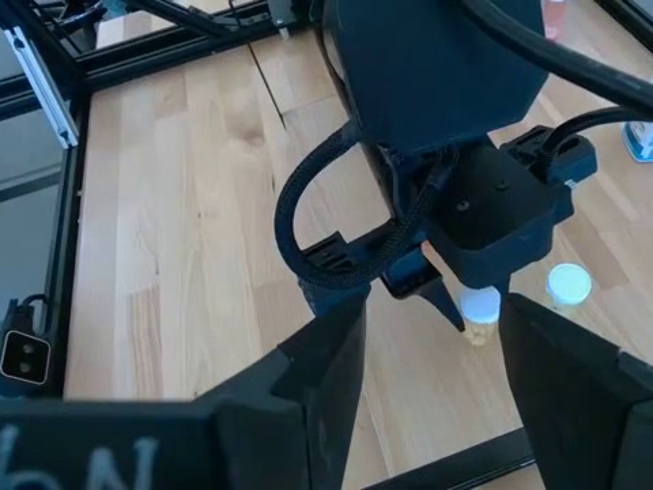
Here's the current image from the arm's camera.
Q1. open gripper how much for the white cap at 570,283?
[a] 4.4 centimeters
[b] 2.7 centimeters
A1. [b] 2.7 centimeters

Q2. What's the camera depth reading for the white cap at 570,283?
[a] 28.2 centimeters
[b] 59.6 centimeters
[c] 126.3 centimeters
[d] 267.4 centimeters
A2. [a] 28.2 centimeters

